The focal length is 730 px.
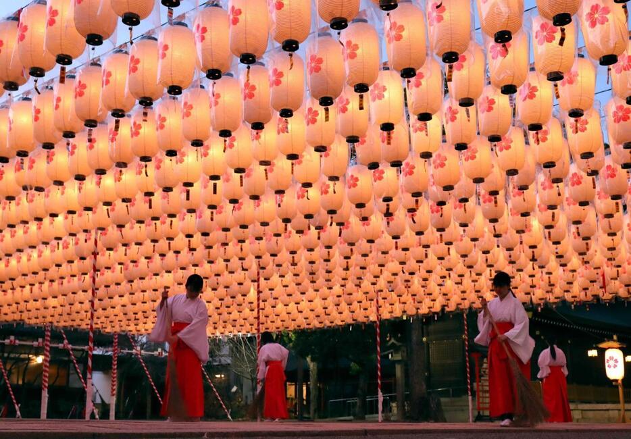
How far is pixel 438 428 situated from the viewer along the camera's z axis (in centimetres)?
560

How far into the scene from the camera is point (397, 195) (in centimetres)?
1221

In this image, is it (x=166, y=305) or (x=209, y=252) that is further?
(x=209, y=252)

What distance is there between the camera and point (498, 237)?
14.0 meters

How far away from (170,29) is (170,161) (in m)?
2.85

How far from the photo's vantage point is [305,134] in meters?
10.1

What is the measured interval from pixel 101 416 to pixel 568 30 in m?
26.7

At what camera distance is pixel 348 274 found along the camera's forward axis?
57.3 feet

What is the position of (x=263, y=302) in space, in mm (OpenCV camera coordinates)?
(-1454, 2316, 20156)

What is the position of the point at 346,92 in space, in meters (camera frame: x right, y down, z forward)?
(0.42, -1.69, 9.70)

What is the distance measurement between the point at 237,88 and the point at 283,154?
123 centimetres

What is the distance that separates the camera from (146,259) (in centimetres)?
1667

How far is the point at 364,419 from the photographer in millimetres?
24266

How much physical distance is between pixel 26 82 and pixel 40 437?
6568 mm

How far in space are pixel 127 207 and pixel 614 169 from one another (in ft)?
26.8

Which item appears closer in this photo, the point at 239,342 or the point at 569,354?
the point at 569,354

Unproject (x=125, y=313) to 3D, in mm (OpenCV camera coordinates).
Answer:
(-5400, 2666, 20688)

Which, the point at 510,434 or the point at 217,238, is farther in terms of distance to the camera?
the point at 217,238

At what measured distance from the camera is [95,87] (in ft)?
30.6

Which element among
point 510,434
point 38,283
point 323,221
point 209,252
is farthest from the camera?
point 38,283

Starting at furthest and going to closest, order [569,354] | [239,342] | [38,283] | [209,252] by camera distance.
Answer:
[239,342], [569,354], [38,283], [209,252]

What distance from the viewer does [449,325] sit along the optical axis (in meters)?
24.6

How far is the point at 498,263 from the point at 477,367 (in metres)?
2.87
